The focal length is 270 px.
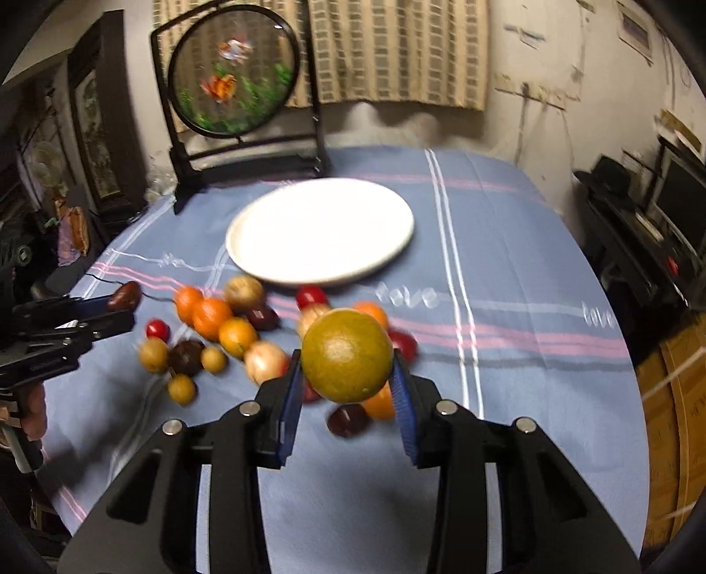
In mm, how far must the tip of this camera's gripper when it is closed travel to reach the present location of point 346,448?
102

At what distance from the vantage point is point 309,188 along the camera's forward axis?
0.443 metres

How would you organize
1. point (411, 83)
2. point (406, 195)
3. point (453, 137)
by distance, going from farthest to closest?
point (453, 137) > point (411, 83) > point (406, 195)

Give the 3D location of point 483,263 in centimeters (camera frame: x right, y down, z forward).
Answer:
(16.4, -3.0, 30.3)

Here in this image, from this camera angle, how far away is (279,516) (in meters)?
0.142

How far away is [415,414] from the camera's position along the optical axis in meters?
0.073

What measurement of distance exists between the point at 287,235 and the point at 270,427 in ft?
1.118

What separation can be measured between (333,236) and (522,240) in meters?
0.272

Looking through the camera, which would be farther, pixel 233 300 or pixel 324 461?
pixel 233 300

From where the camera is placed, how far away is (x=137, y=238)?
43.9 cm

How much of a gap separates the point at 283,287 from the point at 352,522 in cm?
25.3

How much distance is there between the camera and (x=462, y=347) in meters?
0.232

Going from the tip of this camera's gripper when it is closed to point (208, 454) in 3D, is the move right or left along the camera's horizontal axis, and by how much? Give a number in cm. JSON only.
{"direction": "left", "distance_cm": 4.2}

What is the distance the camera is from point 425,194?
423mm

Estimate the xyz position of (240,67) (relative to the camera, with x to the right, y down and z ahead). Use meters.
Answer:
(-0.205, -0.417, 0.355)

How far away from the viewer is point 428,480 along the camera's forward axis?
15.7 centimetres

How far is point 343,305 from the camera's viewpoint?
28.6 cm

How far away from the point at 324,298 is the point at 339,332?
0.169 metres

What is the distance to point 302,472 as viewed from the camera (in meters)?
0.169

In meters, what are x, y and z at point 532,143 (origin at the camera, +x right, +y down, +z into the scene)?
(0.773, -0.611, 0.827)

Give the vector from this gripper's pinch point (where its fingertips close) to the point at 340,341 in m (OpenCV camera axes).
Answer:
(-0.005, -0.015, -0.023)

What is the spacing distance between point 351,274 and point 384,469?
0.186m

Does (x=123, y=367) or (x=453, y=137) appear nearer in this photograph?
(x=123, y=367)

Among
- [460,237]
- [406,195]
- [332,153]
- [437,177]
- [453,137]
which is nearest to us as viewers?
[460,237]

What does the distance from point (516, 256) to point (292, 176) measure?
18.68 inches

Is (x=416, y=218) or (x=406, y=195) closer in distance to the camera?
(x=416, y=218)

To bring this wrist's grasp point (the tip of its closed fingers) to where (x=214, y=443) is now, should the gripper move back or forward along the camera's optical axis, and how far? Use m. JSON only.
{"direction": "back", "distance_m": 0.073}
